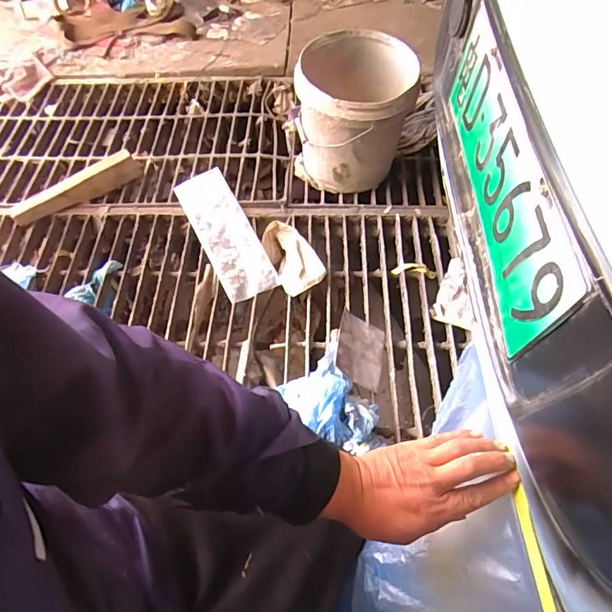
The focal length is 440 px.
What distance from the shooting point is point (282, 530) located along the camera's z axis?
1.630 feet

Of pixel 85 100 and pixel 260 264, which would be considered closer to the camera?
pixel 260 264

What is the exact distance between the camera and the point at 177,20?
1.635 m

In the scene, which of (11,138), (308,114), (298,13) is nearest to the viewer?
(308,114)

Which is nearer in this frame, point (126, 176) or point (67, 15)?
point (126, 176)

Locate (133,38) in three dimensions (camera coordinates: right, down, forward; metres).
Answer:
(-0.622, -0.966, 1.609)

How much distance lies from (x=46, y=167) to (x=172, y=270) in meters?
0.575

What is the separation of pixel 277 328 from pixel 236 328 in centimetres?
15.0

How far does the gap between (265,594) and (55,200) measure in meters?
1.035

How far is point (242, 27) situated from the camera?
1.632 meters

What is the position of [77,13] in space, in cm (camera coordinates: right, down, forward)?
(-87.2, -111.7, 170.4)

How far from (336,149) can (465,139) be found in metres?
0.421

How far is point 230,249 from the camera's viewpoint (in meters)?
1.027

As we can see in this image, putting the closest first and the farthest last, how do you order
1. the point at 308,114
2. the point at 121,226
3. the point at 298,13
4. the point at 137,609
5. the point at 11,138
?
the point at 137,609 → the point at 308,114 → the point at 121,226 → the point at 11,138 → the point at 298,13

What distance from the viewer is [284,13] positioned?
5.371 ft

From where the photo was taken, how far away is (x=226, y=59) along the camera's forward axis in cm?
148.8

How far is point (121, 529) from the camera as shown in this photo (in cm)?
41.3

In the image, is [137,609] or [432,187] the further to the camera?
[432,187]

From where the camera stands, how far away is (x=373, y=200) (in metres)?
1.129

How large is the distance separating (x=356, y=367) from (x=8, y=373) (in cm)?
65.9

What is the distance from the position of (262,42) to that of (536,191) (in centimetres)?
143.0

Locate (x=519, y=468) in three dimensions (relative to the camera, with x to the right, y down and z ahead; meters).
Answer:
(0.217, 0.166, 0.438)

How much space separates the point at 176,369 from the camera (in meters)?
0.339
